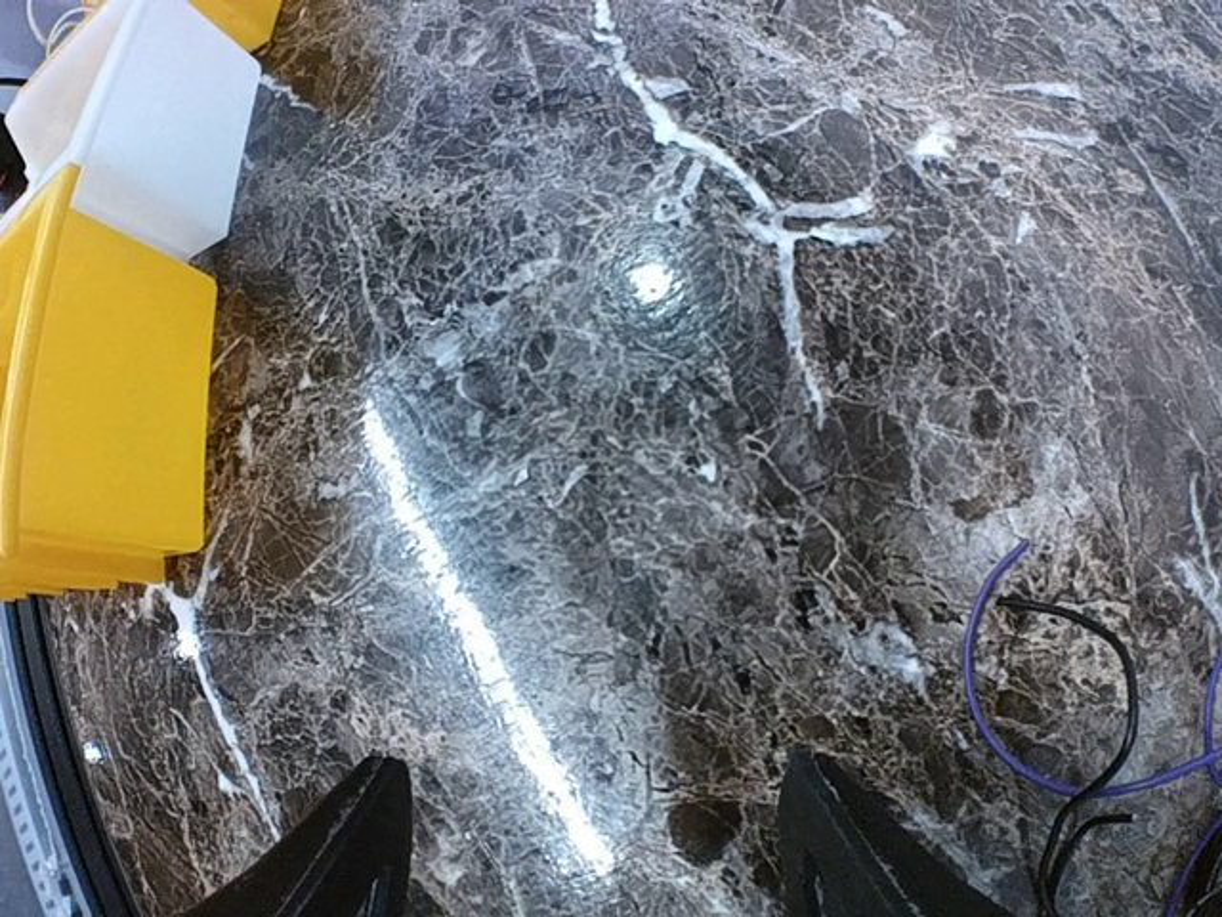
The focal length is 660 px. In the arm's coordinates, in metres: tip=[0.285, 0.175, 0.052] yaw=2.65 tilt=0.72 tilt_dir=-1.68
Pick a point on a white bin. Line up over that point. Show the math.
White bin: pixel (146, 96)
Where the gripper would land: (657, 739)
Gap right in the image ≈ -0.162 m
Gap up in the image ≈ 0.197 m
Image right, in the arm's axes = (cos(yaw), sin(yaw)) = (cos(2.65), sin(2.65)) = (-0.882, 0.472)
Image up, in the arm's axes = (-sin(yaw), cos(yaw)) = (-0.472, -0.882)
Move = gap right · image right + gap up · image up = -0.162 · (-0.882, 0.472) + 0.197 · (-0.472, -0.882) = (0.050, -0.250) m
New position = tip + move = (0.285, 0.175) + (0.050, -0.250) = (0.335, -0.075) m
Distance to move = √(0.050² + (-0.250)²) = 0.255 m
Lined up already (within 0.02 m)? 0.255 ≥ 0.02, so no
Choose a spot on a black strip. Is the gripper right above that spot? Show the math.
Black strip: pixel (58, 749)
Where the gripper would land: (657, 739)
Gap right in the image ≈ -0.282 m
Gap up in the image ≈ -0.054 m
Image right, in the arm's axes = (cos(yaw), sin(yaw)) = (cos(2.65), sin(2.65)) = (-0.882, 0.472)
Image up, in the arm's axes = (-sin(yaw), cos(yaw)) = (-0.472, -0.882)
Move = gap right · image right + gap up · image up = -0.282 · (-0.882, 0.472) + (-0.054) · (-0.472, -0.882) = (0.274, -0.085) m
New position = tip + move = (0.285, 0.175) + (0.274, -0.085) = (0.559, 0.090) m
Distance to move = √(0.274² + (-0.085)²) = 0.287 m
Lined up (within 0.02 m)? 0.287 ≥ 0.02, so no
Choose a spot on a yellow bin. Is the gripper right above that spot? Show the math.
Yellow bin: pixel (104, 316)
Where the gripper would land: (657, 739)
Gap right in the image ≈ -0.155 m
Gap up in the image ≈ 0.109 m
Image right, in the arm's axes = (cos(yaw), sin(yaw)) = (cos(2.65), sin(2.65)) = (-0.882, 0.472)
Image up, in the arm's axes = (-sin(yaw), cos(yaw)) = (-0.472, -0.882)
Move = gap right · image right + gap up · image up = -0.155 · (-0.882, 0.472) + 0.109 · (-0.472, -0.882) = (0.085, -0.169) m
New position = tip + move = (0.285, 0.175) + (0.085, -0.169) = (0.370, 0.006) m
Distance to move = √(0.085² + (-0.169)²) = 0.189 m
Lined up (within 0.02 m)? 0.189 ≥ 0.02, so no
